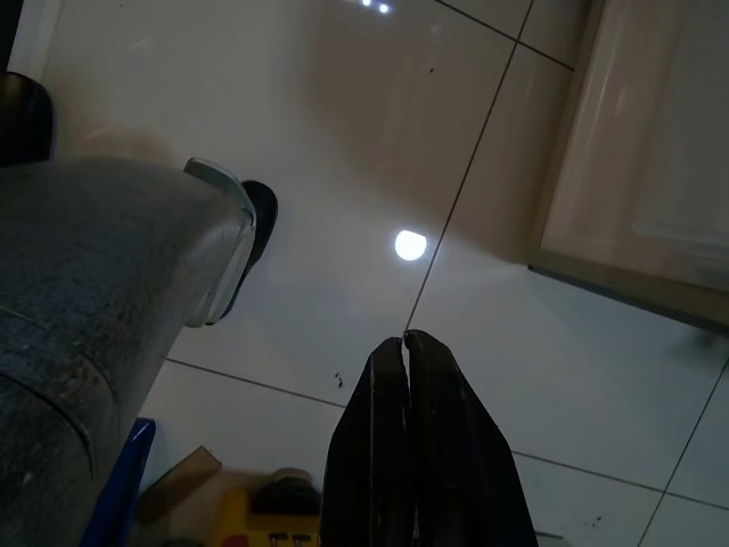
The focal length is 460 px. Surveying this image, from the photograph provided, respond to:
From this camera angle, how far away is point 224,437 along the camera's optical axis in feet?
2.213

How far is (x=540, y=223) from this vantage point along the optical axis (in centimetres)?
63.3

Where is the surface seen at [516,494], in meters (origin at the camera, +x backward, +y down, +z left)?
(-0.067, 0.033, -0.022)

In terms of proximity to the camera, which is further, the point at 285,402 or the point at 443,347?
the point at 285,402

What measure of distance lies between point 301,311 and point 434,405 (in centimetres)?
59.4

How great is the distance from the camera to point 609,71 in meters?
0.553

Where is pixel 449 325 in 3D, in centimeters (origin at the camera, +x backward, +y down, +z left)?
(-69.3, 8.5, -12.6)

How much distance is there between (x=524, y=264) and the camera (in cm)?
69.2

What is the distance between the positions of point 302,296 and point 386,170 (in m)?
0.213

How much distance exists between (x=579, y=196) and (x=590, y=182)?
22mm

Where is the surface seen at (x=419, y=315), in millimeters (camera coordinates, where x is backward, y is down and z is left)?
(-684, 69, -81)

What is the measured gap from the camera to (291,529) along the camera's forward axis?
0.614 metres

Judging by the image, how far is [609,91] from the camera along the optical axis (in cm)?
54.8

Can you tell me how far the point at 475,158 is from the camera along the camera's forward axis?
0.652 metres

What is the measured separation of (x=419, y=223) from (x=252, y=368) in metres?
0.317

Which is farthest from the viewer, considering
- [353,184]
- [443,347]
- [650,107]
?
[353,184]

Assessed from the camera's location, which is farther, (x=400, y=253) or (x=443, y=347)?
(x=400, y=253)

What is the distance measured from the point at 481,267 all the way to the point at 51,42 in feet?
2.055

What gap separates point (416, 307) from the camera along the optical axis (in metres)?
0.682

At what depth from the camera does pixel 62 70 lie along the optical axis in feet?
1.853

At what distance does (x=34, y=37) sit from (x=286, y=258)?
0.400 m

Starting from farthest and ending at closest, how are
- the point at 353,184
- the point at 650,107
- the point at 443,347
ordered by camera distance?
the point at 353,184 → the point at 650,107 → the point at 443,347

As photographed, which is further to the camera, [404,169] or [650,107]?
[404,169]
